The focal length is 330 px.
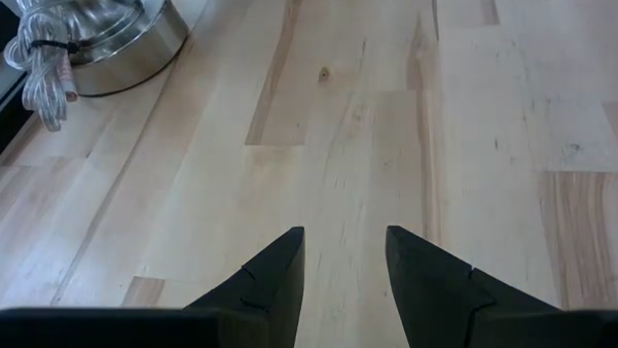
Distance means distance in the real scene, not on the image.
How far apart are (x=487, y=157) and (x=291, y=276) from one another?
0.16 meters

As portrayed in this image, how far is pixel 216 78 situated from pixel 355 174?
6.14 inches

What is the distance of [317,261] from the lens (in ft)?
0.58

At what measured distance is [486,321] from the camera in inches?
2.11

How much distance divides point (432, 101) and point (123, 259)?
0.719 ft

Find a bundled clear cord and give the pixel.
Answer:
(46, 63)

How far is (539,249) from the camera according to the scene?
0.505ft

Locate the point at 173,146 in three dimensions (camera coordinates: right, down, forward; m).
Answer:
(-0.101, -0.020, 0.249)

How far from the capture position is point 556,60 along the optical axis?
213 millimetres

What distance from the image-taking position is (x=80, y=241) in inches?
8.64

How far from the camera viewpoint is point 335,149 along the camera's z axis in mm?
214

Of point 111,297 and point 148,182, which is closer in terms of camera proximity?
point 111,297

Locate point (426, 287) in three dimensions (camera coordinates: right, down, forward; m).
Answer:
(0.027, 0.026, 0.075)

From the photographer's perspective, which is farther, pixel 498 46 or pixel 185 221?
pixel 498 46

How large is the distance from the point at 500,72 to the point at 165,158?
0.787 ft

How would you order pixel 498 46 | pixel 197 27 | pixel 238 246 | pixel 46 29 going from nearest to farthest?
pixel 238 246
pixel 498 46
pixel 46 29
pixel 197 27

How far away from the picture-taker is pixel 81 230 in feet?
0.74

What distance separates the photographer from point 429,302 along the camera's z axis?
0.07 meters
